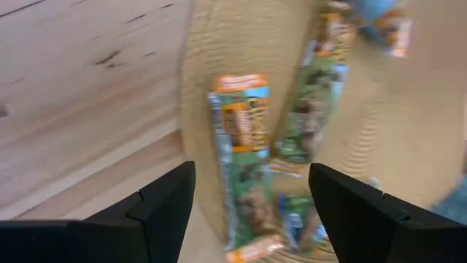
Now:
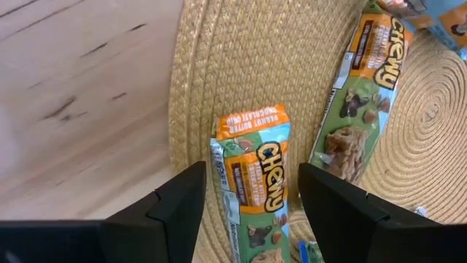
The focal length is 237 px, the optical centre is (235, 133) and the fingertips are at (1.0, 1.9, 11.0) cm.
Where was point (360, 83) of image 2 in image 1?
[321, 61]
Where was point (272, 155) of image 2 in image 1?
[256, 106]
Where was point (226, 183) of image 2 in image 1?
[221, 126]
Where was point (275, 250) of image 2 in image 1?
[259, 186]
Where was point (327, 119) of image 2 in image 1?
[297, 87]
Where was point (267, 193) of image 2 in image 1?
[252, 135]
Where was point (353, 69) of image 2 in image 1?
[316, 51]
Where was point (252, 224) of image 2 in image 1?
[241, 162]
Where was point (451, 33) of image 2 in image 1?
[381, 33]
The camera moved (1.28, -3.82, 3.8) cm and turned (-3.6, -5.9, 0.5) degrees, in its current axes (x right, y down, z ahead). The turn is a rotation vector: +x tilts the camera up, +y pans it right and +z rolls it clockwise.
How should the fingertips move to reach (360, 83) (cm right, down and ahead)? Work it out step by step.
Same point in image 1: (321, 61)
Lens distortion: small
Without the rotation = (321, 61) rotated by (3.6, 5.9, -0.5) degrees = (351, 40)
Shift in y = 40 − 83 = -43 px
Pixels from centre = 40 − 133 = -93 px
Depth = (focal length × move down − pixels from centre × move ahead) ÷ shift = (237 × (-3.82) − (-93) × 3.8) ÷ (-43) = (-905.34 − (-353.4)) ÷ (-43) = -551.94 ÷ (-43) = 12.8 cm
Right of the camera = (x − centre x) × depth ÷ focal length = (360 − 235) × 12.8 ÷ 237 = 6.8 cm
Down from the camera = (y − centre y) × depth ÷ focal length = (83 − 133) × 12.8 ÷ 237 = -2.7 cm
Offset = (right, down, depth) − fingertips = (6.8, -2.7, 12.8) − (1.0, 1.9, 11.0) = (5.8, -4.6, 1.8) cm
If I closed now, would that point be between the fingertips? no
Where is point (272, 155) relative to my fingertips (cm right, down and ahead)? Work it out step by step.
Same point in image 1: (256, 106)
Lens distortion: small
Without the rotation = (256, 106) rotated by (3.6, 5.9, -0.5) degrees = (281, 90)
Shift in y = 90 − 155 = -65 px
Pixels from centre = 90 − 133 = -43 px
Depth = (focal length × move down − pixels from centre × move ahead) ÷ shift = (237 × (-3.82) − (-43) × 3.8) ÷ (-65) = (-905.34 − (-163.4)) ÷ (-65) = -741.94 ÷ (-65) = 11.4 cm
Right of the camera = (x − centre x) × depth ÷ focal length = (272 − 235) × 11.4 ÷ 237 = 1.8 cm
Down from the camera = (y − centre y) × depth ÷ focal length = (155 − 133) × 11.4 ÷ 237 = 1.1 cm
Offset = (right, down, depth) − fingertips = (1.8, 1.1, 11.4) − (1.0, 1.9, 11.0) = (0.8, -0.8, 0.4) cm
If I closed now, would that point be between the fingertips? maybe
